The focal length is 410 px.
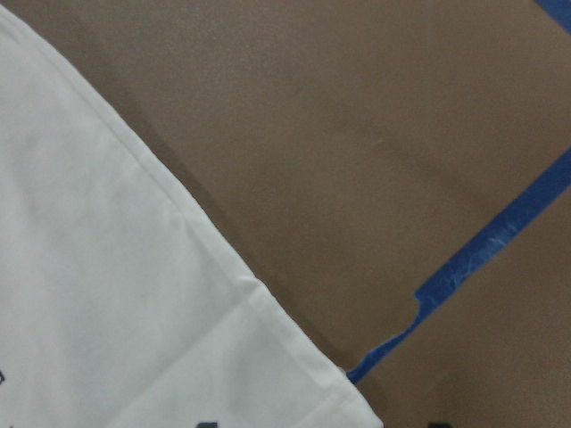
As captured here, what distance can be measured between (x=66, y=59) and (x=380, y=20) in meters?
0.135

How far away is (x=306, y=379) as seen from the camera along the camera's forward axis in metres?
0.154

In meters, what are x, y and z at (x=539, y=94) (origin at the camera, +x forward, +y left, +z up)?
(0.159, -0.098, 0.046)

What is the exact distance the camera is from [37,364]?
6.48 inches

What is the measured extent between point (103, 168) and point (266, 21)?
0.298ft

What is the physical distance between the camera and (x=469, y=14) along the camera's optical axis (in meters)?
0.165

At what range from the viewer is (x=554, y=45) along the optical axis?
16.0cm

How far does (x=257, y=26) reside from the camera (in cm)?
17.3

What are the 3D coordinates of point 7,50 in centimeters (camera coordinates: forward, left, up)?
(18.0, 12.3, 7.1)

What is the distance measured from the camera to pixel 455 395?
151mm

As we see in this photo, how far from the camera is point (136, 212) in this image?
16.7 cm

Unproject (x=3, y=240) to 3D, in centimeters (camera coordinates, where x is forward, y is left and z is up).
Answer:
(17.2, 11.8, -1.2)

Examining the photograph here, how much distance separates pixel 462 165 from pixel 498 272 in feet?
0.139

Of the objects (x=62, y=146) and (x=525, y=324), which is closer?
(x=525, y=324)

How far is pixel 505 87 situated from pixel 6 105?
0.208 meters

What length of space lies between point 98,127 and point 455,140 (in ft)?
0.474

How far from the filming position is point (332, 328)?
15.8cm

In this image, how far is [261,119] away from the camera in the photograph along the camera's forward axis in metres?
0.169

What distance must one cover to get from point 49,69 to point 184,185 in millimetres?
79
